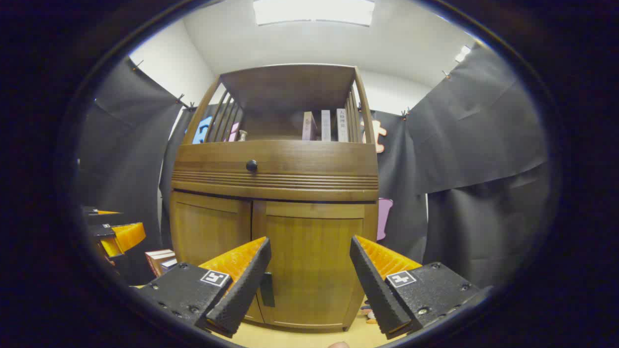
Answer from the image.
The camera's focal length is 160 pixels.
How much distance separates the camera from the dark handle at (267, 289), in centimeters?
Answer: Maybe 27.3 cm.
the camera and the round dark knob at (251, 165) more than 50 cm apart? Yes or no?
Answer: no
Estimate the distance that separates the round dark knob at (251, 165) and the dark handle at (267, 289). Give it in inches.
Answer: Looks like 13.6 in.
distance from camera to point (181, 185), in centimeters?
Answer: Approximately 34.6 cm.
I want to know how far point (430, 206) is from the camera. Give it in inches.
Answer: Its depth is about 30.8 in.
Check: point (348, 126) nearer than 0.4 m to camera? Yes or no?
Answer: no
